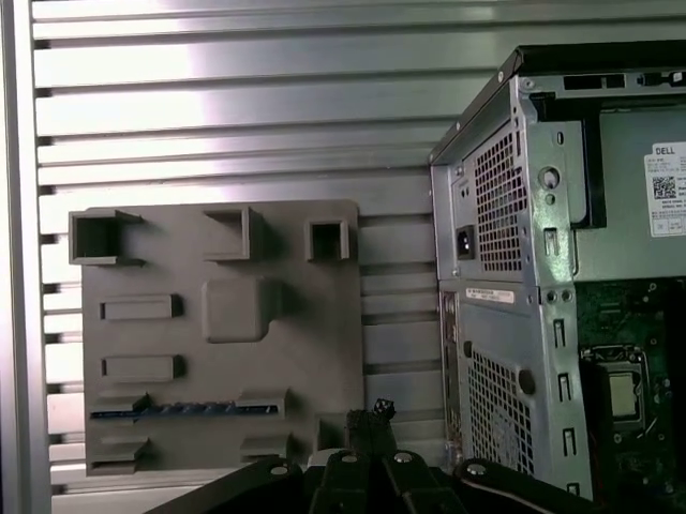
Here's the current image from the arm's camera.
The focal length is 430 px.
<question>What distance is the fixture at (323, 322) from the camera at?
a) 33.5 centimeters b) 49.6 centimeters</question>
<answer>a)</answer>
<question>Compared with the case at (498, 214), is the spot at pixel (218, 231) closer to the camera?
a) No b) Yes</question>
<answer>a)</answer>
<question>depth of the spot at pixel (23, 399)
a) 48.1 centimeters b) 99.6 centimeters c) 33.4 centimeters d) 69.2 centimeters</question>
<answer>c)</answer>
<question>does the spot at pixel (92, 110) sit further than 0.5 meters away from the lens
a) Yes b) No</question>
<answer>b)</answer>
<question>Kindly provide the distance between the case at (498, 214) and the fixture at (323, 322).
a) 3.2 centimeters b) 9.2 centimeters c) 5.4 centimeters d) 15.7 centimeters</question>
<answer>d)</answer>
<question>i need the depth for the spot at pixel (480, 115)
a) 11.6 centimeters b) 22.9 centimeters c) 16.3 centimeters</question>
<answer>b)</answer>
